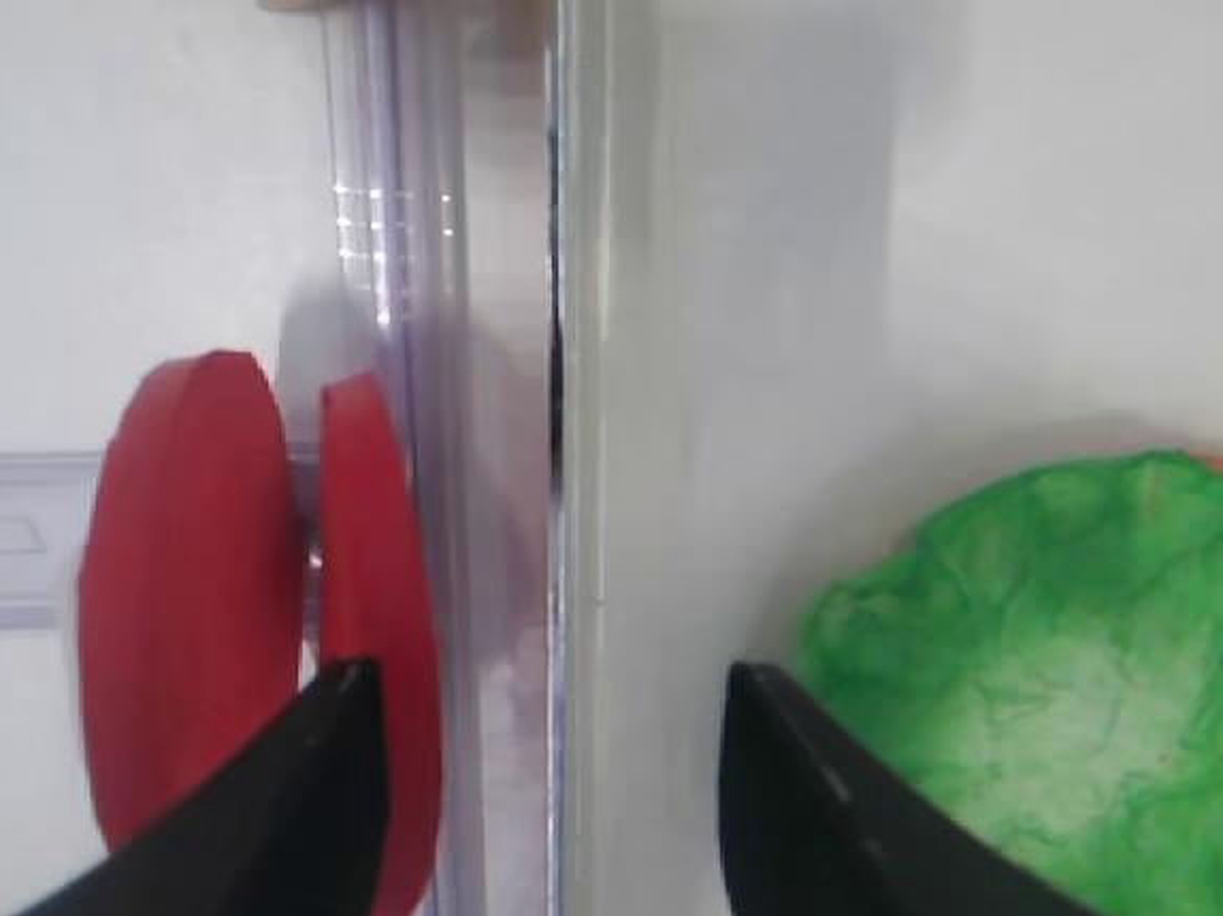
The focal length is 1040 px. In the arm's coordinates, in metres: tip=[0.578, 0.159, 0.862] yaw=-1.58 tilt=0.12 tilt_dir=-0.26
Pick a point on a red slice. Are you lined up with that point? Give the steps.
Red slice: at (373, 606)
Where the gripper would land: (532, 508)
Offset right in the picture: about -0.021 m
Offset up in the picture: about 0.010 m (measured parallel to the ground, though from here the point appears below the landing spot)
Picture right, in the arm's axes = (cos(yaw), sin(yaw)) = (cos(-1.58), sin(-1.58)) = (-0.009, -1.000)
Picture up, in the arm's axes = (-sin(yaw), cos(yaw)) = (1.000, -0.009)
Move = offset right * picture right + offset up * picture up = -0.021 * (-0.009, -1.000) + 0.010 * (1.000, -0.009) = (0.010, 0.021) m
Goal = tip + move = (0.578, 0.159) + (0.010, 0.021) = (0.588, 0.180) m
Length of the move = sqrt(0.010^2 + 0.021^2) = 0.023 m
Lined up (within 0.02 m)? 0.023 >= 0.02, so no
